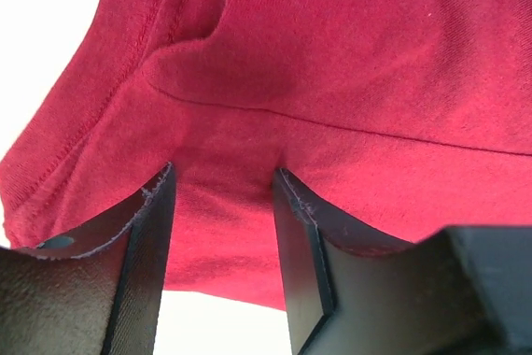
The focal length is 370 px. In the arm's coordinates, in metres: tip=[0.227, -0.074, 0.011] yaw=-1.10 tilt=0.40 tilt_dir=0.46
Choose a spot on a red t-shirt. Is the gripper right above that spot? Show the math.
Red t-shirt: pixel (346, 46)
Where the gripper would land: (225, 174)
Offset right in the image ≈ 0.041 m
Offset up in the image ≈ 0.054 m
Image right, in the arm's axes = (cos(yaw), sin(yaw)) = (cos(-1.10), sin(-1.10)) = (0.454, -0.891)
Image up, in the arm's axes = (-sin(yaw), cos(yaw)) = (0.891, 0.454)
Move = offset right * image right + offset up * image up = 0.041 * (0.454, -0.891) + 0.054 * (0.891, 0.454) = (0.067, -0.012) m
Target = tip + move = (0.227, -0.074) + (0.067, -0.012) = (0.294, -0.086) m
Distance to move = sqrt(0.067^2 + (-0.012)^2) = 0.068 m
Lined up (within 0.02 m)? 0.068 >= 0.02, so no
